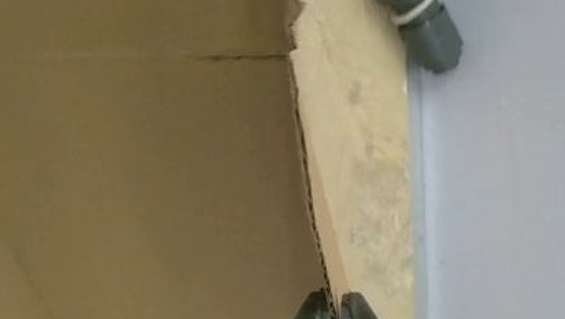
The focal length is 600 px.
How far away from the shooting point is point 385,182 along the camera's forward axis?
60.5cm

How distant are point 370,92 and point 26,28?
39.0cm

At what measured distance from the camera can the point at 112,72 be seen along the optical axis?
0.218m

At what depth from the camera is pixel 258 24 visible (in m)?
0.174

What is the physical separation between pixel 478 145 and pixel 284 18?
0.470 metres

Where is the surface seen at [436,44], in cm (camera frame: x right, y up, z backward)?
(15.1, 11.3, -57.5)

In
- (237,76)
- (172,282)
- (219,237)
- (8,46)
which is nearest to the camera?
(237,76)

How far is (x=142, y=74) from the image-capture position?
20.9 centimetres

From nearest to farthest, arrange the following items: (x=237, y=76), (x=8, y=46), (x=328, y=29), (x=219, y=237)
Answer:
1. (x=237, y=76)
2. (x=219, y=237)
3. (x=8, y=46)
4. (x=328, y=29)

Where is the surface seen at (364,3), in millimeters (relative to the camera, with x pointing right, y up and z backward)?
(81, 152, -581)

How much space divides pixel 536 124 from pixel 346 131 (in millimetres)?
179

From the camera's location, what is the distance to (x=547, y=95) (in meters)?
0.529

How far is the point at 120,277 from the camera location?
0.837ft

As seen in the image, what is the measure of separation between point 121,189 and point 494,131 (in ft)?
1.446

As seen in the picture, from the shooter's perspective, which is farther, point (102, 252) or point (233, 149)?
point (102, 252)

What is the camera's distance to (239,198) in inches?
7.63

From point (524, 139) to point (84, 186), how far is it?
0.434 metres

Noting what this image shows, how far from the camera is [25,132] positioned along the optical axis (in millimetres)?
265

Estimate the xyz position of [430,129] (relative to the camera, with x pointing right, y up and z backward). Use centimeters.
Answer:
(16.2, 3.2, -63.9)

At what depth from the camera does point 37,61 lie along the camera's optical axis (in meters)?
0.246

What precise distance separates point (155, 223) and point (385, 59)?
0.421 m

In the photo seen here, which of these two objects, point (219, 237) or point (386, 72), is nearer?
point (219, 237)
